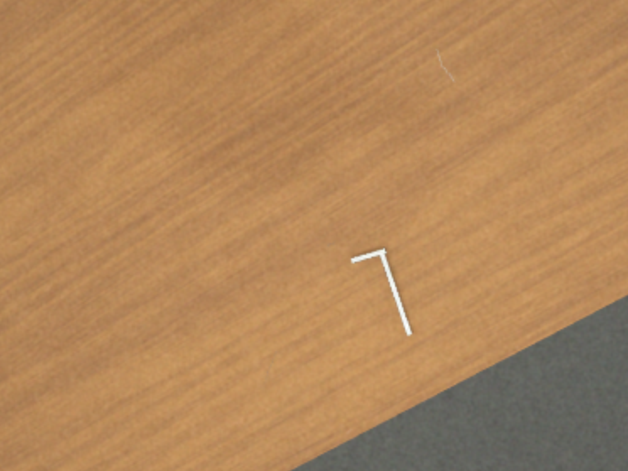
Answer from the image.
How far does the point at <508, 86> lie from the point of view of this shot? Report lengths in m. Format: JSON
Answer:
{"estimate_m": 0.309}
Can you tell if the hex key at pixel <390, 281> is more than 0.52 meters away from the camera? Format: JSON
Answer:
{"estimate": false}
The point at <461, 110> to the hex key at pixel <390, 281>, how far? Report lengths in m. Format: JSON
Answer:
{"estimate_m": 0.086}
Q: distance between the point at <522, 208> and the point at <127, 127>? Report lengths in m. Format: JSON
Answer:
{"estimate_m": 0.192}
